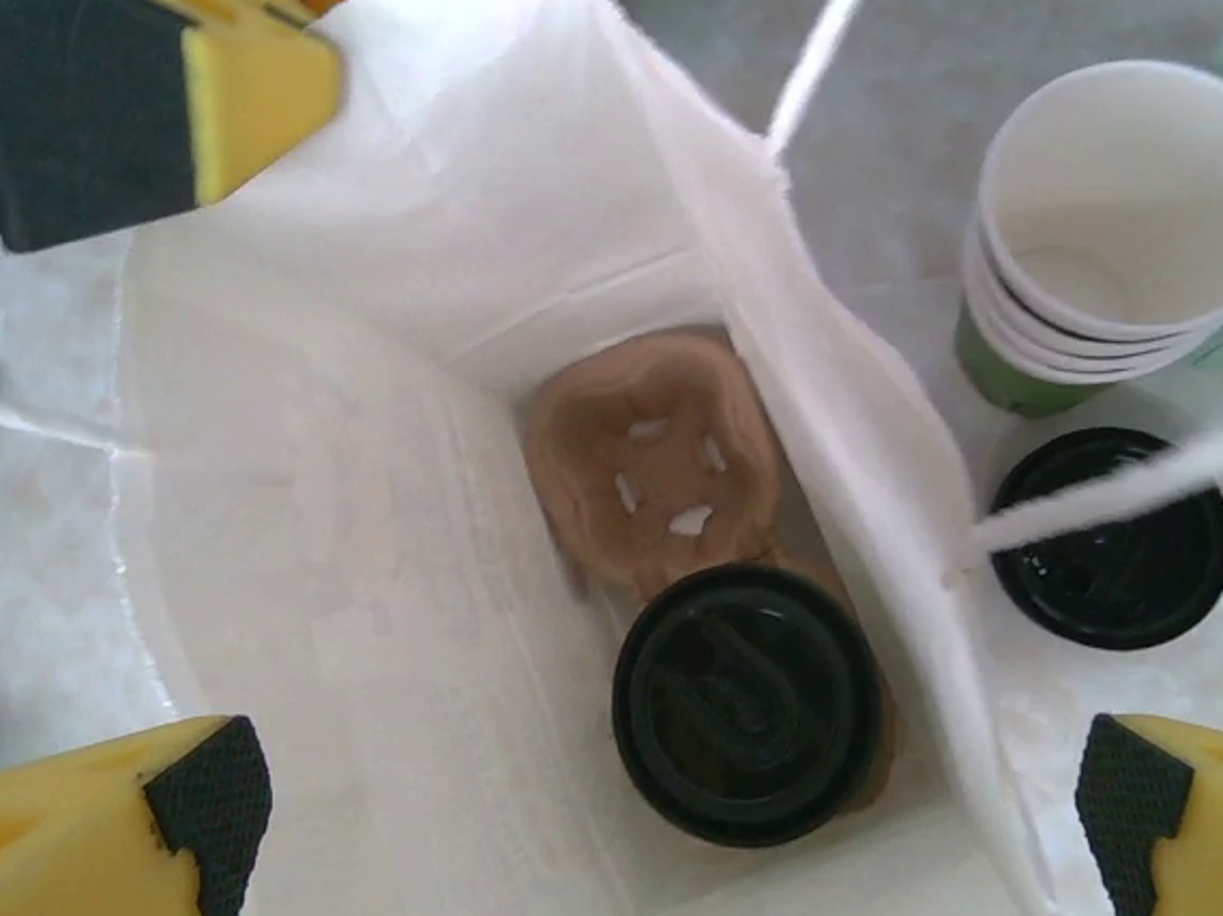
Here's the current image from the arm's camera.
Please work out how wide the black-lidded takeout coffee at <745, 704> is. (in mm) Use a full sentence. The black-lidded takeout coffee at <745, 704> is roughly 85 millimeters across.
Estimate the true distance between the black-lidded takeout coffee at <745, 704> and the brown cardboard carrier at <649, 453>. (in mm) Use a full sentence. The estimated distance from the brown cardboard carrier at <649, 453> to the black-lidded takeout coffee at <745, 704> is 164 millimeters.
